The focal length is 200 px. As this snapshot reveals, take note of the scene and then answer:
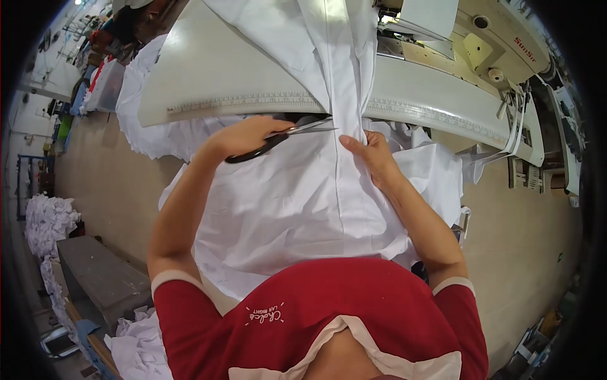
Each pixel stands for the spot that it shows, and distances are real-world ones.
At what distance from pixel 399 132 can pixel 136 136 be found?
3.651ft

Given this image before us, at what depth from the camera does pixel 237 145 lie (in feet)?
0.828

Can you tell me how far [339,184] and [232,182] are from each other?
8.62 inches

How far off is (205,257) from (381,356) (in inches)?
21.63

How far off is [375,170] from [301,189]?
13.4 cm

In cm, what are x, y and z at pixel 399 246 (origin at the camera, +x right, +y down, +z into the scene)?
(17.0, 8.4, 28.1)

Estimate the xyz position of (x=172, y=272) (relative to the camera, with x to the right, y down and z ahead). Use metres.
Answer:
(-0.173, 0.108, 0.219)

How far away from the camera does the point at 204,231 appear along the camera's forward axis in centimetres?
39.8

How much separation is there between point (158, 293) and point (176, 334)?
7.4 cm

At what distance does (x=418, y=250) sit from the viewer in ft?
0.960

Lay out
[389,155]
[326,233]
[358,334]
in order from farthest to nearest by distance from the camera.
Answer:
1. [326,233]
2. [389,155]
3. [358,334]

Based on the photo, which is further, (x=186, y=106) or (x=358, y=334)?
(x=186, y=106)

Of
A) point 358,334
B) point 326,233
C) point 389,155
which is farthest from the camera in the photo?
point 326,233

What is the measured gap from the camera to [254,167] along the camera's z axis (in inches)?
15.56

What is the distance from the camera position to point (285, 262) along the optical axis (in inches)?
12.13

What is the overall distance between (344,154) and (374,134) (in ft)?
0.203

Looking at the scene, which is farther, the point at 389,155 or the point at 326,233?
the point at 326,233

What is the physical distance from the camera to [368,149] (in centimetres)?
28.3

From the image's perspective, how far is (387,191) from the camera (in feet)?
0.985

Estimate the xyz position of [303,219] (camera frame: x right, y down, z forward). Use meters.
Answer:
(0.014, 0.045, 0.367)

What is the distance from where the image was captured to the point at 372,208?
1.115 feet

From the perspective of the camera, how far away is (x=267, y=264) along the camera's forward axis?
326 mm
